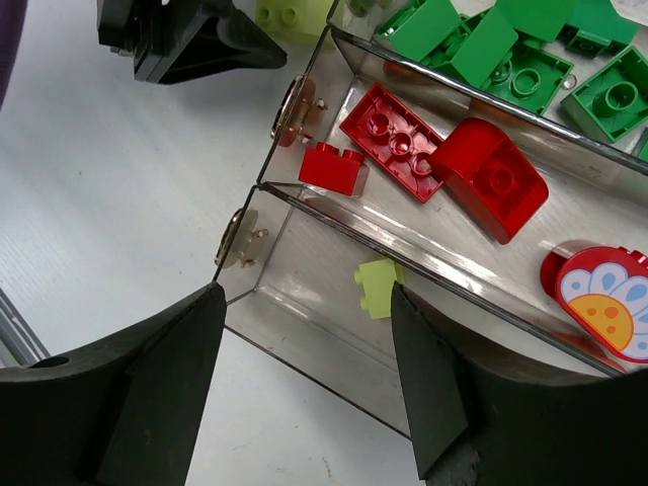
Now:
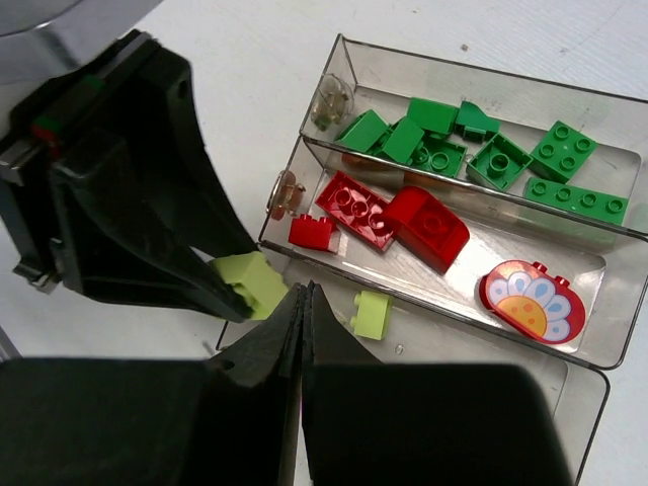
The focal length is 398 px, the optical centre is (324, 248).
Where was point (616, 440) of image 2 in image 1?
out of view
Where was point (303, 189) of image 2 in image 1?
[324, 107]
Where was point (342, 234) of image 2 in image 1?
[371, 171]
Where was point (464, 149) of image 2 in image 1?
[568, 67]
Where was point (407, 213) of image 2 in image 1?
[469, 162]
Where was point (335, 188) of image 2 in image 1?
[369, 107]
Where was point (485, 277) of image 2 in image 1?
[560, 262]
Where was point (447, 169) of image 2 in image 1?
[533, 96]
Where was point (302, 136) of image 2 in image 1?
[330, 27]
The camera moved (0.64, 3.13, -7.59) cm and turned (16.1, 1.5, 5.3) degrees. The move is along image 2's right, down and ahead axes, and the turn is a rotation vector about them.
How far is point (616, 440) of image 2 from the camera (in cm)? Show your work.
Match in image 1: out of view, so can't triangulate
Depth by eye ≈ 25.9 cm
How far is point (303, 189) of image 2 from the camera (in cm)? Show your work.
Match in image 1: (324, 107)
Lens distortion: small
With the camera's turn undone = (324, 107) rotated by (-16.1, -1.5, -5.3) degrees = (307, 225)
Disparity in y = 225 - 189 = 36 px
Pixels from centre = 225 - 248 = -23 px
Depth = (focal length · move down - pixels from centre · move ahead) / disparity = (398 · 3.13 - (-23) · (-7.59)) / 36 = (1245.74 - 174.57) / 36 = 1071.17 / 36 = 29.8 cm
